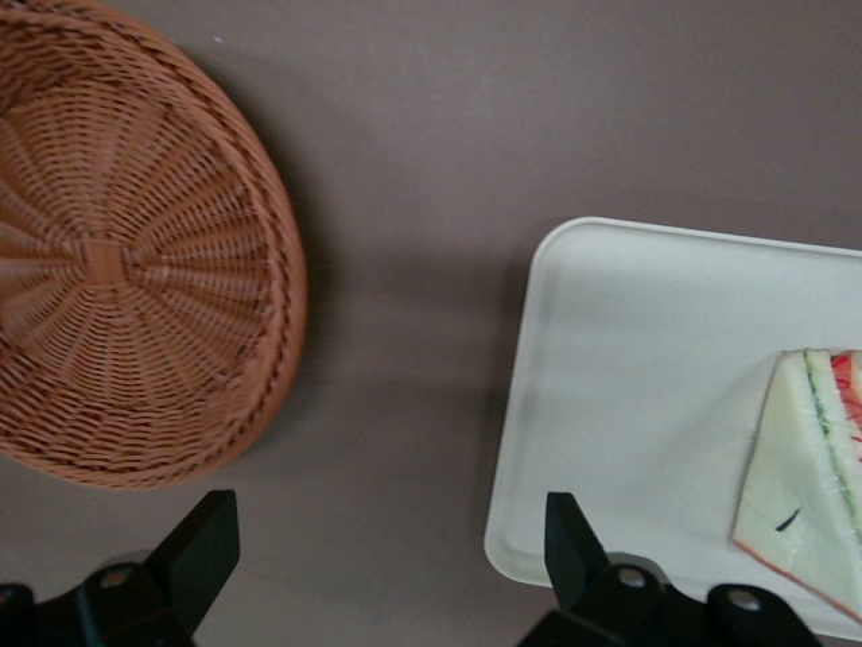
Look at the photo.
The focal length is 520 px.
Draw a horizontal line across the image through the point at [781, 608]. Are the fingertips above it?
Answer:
Yes
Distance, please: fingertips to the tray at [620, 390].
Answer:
Approx. 222 mm
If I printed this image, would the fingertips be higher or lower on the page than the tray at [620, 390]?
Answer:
Lower
